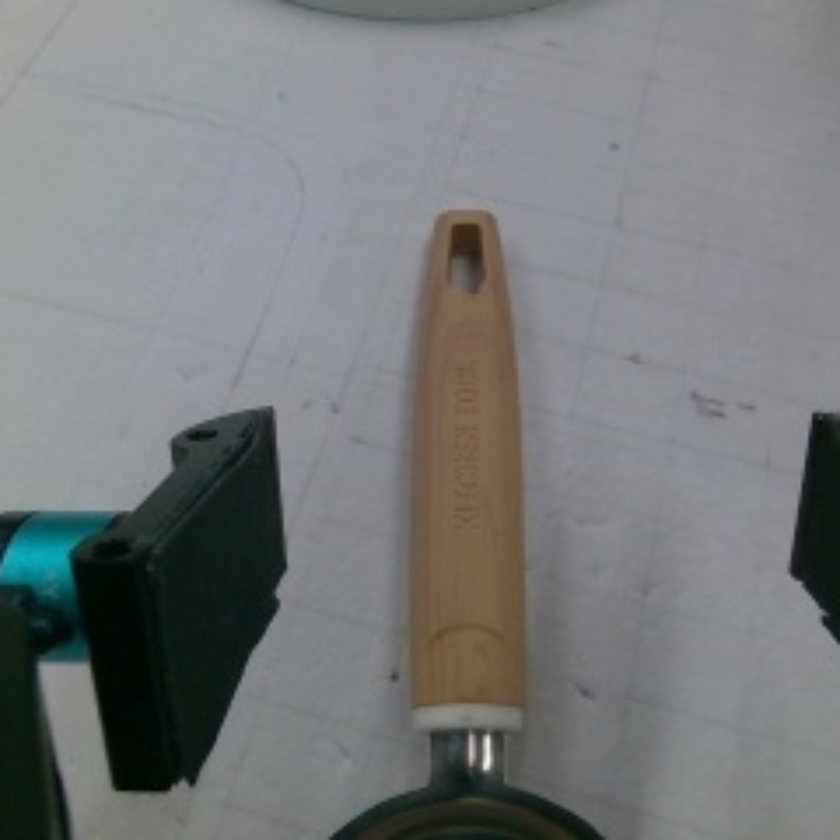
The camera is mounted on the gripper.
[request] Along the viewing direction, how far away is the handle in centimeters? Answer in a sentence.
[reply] From where the picture was taken, the handle is about 13.9cm away.
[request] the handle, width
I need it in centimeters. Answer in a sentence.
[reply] From the image, the width of the handle is estimated at 2.2cm.
